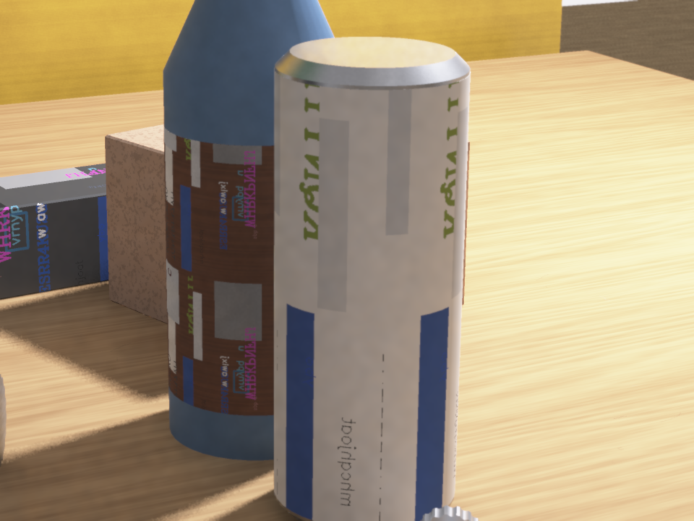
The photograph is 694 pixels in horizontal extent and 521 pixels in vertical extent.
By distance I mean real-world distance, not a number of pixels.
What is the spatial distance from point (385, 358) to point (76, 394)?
6.22 inches

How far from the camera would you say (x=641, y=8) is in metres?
6.102

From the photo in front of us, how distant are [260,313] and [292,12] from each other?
90mm

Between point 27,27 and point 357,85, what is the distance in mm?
653

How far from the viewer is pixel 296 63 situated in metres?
0.449

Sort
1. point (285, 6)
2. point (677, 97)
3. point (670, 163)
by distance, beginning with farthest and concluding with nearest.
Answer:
point (677, 97) → point (670, 163) → point (285, 6)

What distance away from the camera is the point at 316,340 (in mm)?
462

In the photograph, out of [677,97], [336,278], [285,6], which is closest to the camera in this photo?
[336,278]

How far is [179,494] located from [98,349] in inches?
4.99

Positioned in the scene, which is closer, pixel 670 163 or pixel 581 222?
pixel 581 222

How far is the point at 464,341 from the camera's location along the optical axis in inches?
24.93

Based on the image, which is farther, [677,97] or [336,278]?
[677,97]

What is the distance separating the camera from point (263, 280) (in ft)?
1.676

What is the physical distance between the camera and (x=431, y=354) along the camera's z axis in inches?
18.33

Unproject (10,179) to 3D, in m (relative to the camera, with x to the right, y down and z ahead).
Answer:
(-0.139, -0.033, 0.701)

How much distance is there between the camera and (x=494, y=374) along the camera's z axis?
60.1 cm

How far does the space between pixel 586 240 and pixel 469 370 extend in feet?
0.567

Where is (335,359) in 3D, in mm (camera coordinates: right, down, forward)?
(-3, 27, 461)

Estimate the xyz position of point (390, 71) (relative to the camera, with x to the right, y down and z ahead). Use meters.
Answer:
(0.011, -0.049, 0.439)

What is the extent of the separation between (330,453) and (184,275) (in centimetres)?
8.3

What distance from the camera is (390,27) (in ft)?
3.854

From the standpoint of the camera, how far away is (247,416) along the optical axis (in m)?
0.524
